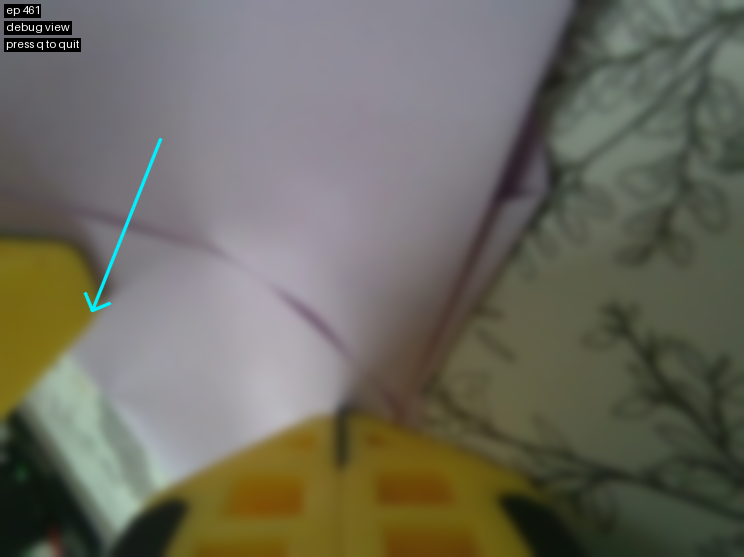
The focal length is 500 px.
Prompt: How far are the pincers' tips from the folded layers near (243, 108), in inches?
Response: 2.4

